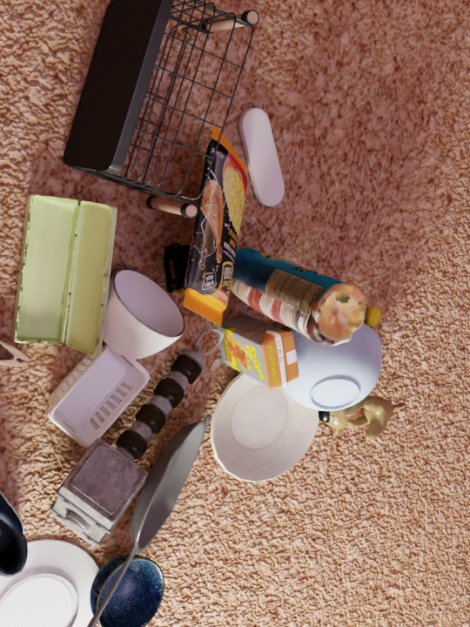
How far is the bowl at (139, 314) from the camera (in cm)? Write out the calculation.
Endpoints: (134, 270), (134, 360)
Physical size ~ 11.4 cm
Apparent size = 360 - 270 = 90 px
Focal length ~ 800 px
Depth = focal length * physical size / apparent size = 800 * 11.4 / 90 = 101.3 cm
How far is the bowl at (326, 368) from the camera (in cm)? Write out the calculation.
Endpoints: (284, 387), (374, 386)
Physical size ~ 12.4 cm
Apparent size = sqrt((374 - 284)**2 + (387 - 386)**2) = 90 px
Depth = focal length * physical size / apparent size = 800 * 12.4 / 90 = 110.2 cm
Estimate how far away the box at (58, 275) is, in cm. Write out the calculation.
Endpoints: (74, 199), (56, 344)
Physical size ~ 18.0 cm
Apparent size = sqrt((74 - 56)**2 + (344 - 199)**2) = 146 px
Depth = focal length * physical size / apparent size = 800 * 18.0 / 146 = 98.6 cm
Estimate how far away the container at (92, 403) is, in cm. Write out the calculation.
Endpoints: (137, 362), (71, 438)
Physical size ~ 13.1 cm
Apparent size = sqrt((137 - 71)**2 + (438 - 362)**2) = 101 px
Depth = focal length * physical size / apparent size = 800 * 13.1 / 101 = 103.8 cm
